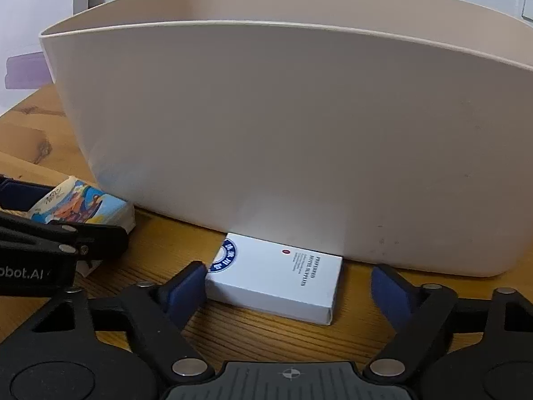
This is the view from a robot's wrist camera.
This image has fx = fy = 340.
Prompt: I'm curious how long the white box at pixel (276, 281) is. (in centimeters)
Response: Roughly 5.8 centimeters.

